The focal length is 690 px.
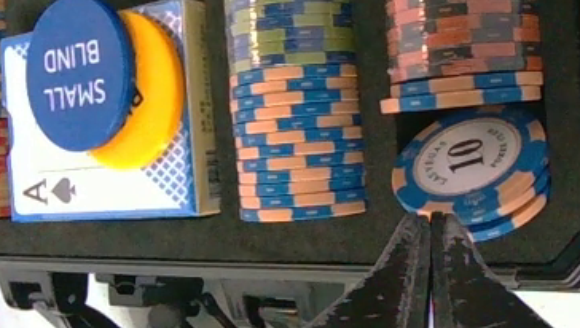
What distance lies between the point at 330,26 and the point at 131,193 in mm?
88

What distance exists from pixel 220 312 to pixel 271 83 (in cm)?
11.0

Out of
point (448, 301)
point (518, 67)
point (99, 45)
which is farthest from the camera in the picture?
point (99, 45)

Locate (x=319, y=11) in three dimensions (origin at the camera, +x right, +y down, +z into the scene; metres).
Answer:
(0.008, -0.040, 0.180)

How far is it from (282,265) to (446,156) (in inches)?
2.48

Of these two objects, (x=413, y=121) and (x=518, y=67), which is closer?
(x=518, y=67)

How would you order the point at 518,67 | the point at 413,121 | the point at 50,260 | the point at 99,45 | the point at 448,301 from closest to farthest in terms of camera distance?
the point at 448,301 < the point at 518,67 < the point at 413,121 < the point at 99,45 < the point at 50,260

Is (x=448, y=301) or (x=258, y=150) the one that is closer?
(x=448, y=301)

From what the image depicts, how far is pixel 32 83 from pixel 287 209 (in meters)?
0.109

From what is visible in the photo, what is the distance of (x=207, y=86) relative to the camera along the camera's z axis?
0.710 ft

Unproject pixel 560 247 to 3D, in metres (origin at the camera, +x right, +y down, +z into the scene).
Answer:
(0.063, 0.020, 0.152)

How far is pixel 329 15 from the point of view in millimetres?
180

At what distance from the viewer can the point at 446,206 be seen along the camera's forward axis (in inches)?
6.24

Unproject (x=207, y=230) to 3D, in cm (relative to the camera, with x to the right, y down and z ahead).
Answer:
(-2.4, 2.0, 22.1)

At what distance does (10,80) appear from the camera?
0.870 feet

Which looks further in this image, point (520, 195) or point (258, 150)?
point (258, 150)

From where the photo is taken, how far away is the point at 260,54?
0.598 feet

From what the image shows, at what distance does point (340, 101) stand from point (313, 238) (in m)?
0.041

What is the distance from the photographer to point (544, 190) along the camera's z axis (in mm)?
154

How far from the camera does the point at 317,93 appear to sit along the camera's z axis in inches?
7.06

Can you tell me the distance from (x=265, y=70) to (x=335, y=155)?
28 mm

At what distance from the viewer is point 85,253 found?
259mm

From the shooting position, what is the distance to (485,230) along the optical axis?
0.516 feet
